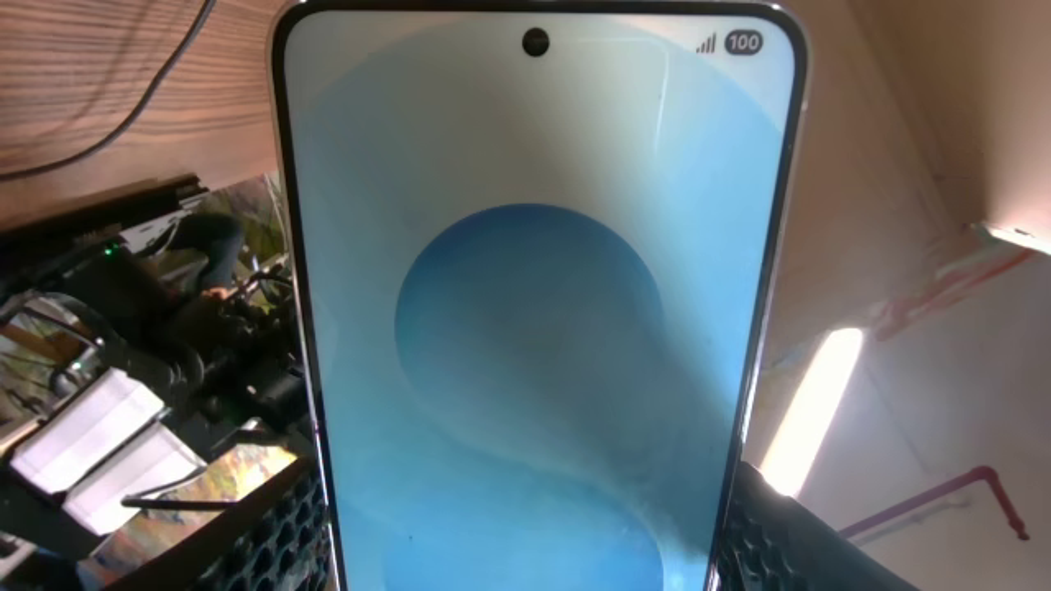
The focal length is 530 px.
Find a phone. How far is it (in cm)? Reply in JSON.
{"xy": [537, 145], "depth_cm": 7.1}
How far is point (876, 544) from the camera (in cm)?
245.1
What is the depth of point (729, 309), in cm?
7.8
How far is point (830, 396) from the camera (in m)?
2.29
